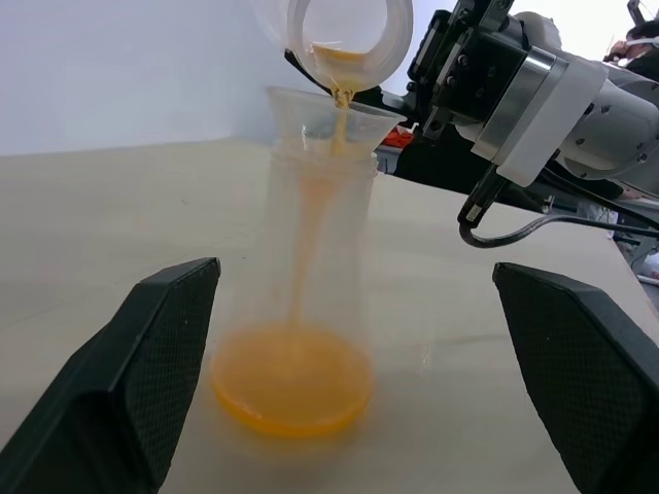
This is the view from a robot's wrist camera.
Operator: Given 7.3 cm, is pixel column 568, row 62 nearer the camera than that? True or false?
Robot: false
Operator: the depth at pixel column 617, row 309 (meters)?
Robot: I'd say 0.070 m.
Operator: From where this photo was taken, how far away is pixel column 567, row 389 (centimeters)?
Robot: Somewhere near 7.1 cm.
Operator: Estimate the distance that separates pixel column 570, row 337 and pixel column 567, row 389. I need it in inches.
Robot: Best guess: 0.4 in.
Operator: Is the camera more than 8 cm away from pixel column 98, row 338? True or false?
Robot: false
